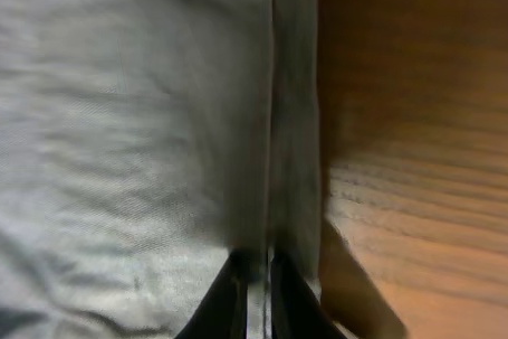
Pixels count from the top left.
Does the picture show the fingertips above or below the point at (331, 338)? above
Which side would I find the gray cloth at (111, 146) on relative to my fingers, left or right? left
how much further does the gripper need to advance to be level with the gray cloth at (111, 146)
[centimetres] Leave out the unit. 2.9
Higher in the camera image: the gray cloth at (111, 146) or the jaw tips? the gray cloth at (111, 146)
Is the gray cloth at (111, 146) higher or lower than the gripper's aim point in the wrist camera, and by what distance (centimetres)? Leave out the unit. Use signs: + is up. +2.6
